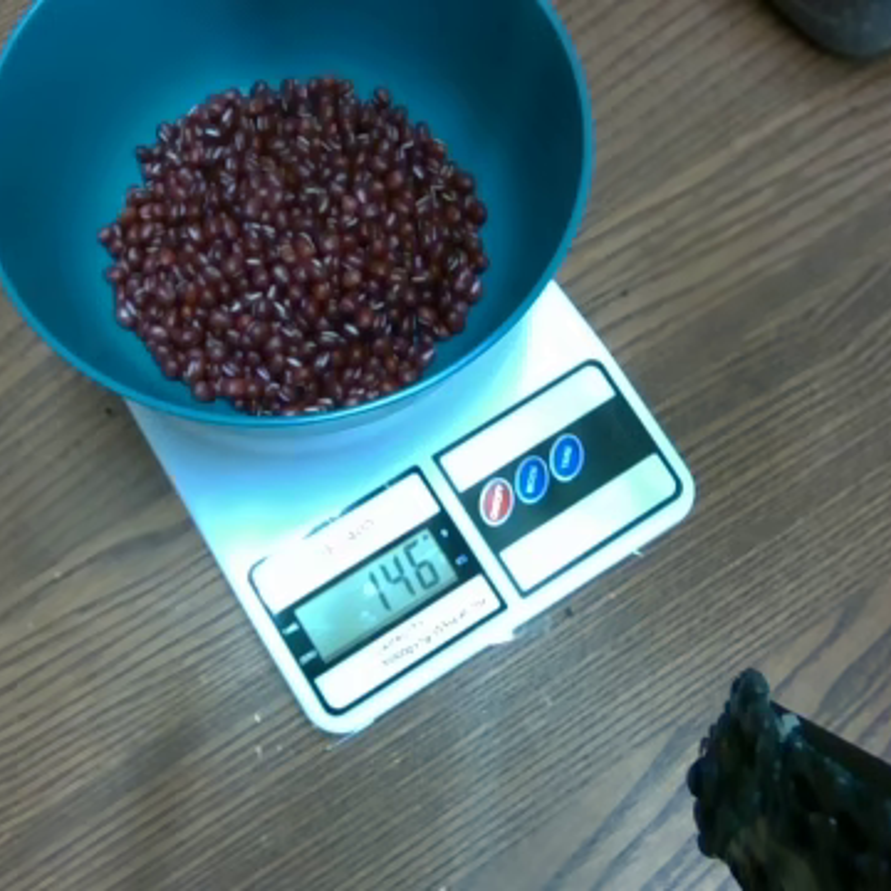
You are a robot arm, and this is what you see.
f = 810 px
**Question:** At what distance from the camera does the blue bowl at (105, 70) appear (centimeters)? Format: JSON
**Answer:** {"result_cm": 25.4}

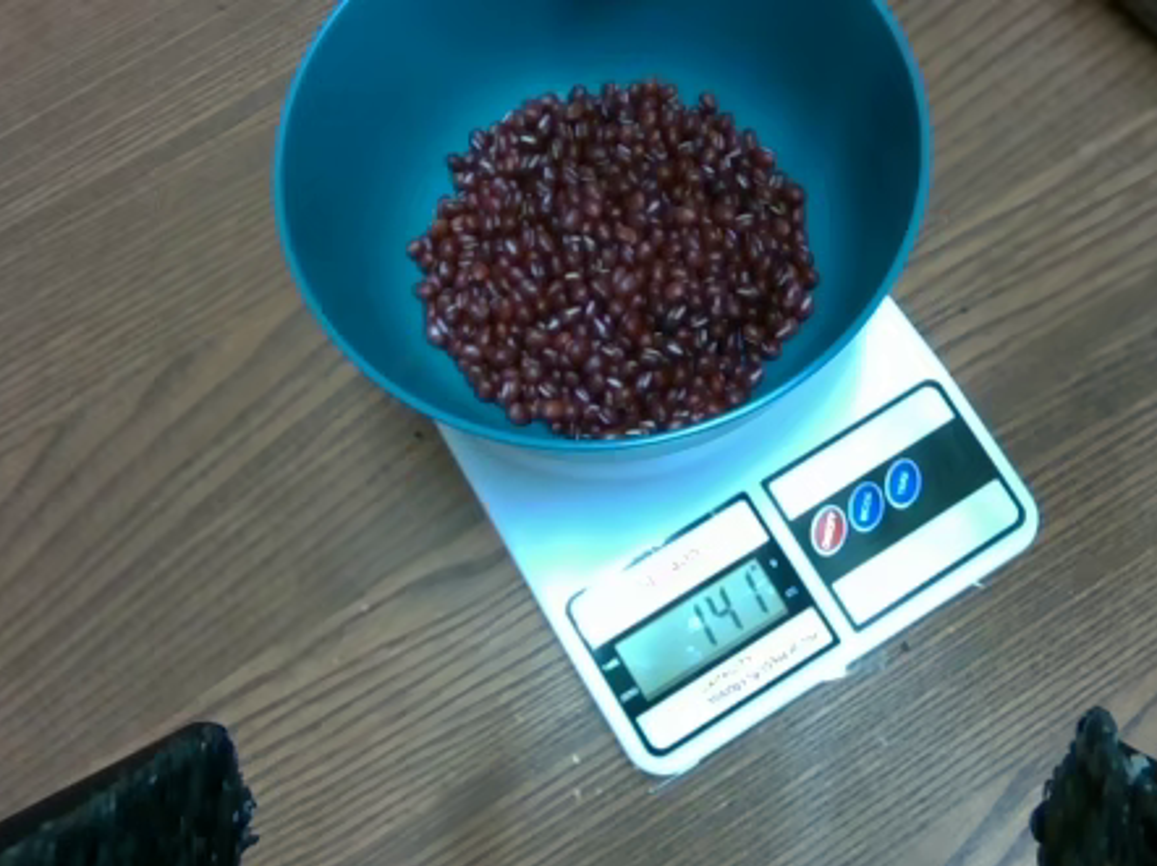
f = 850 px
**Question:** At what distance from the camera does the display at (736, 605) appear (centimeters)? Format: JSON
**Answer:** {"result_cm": 26.6}

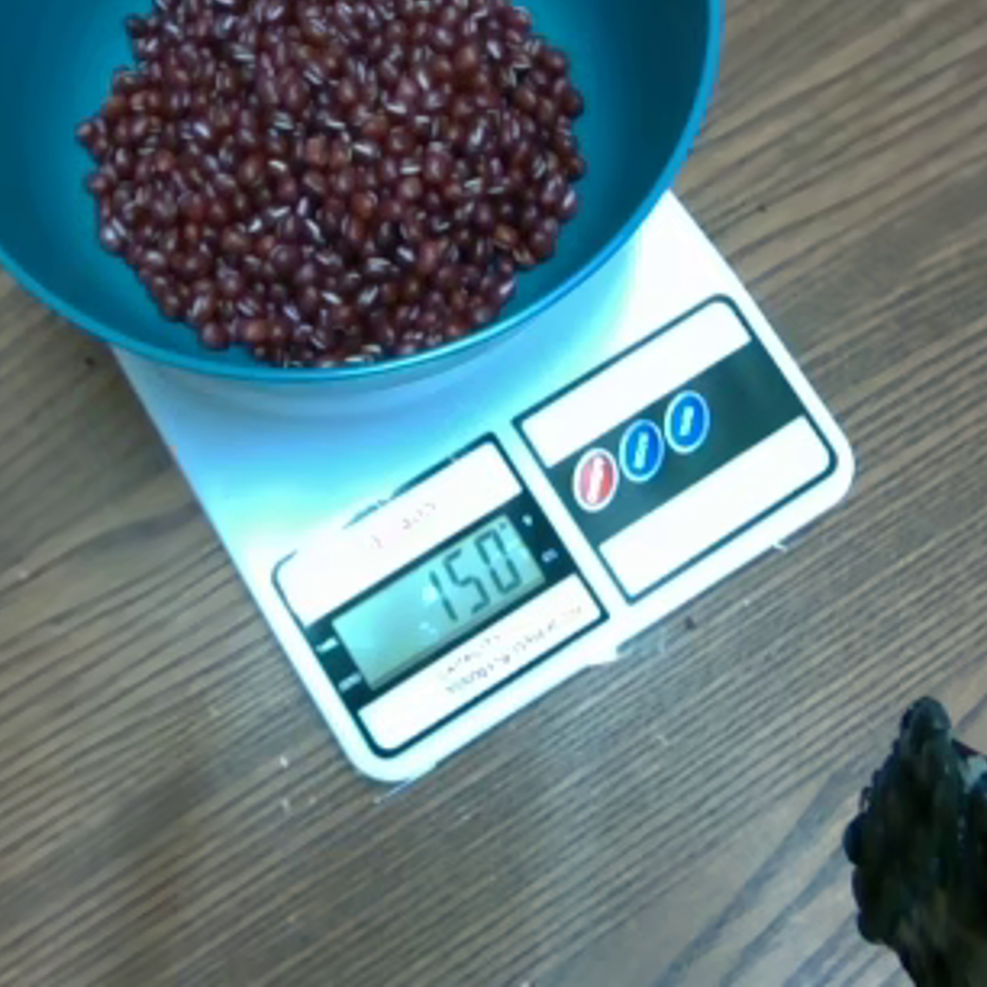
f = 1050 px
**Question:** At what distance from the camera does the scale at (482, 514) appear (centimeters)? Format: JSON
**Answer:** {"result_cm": 26.8}

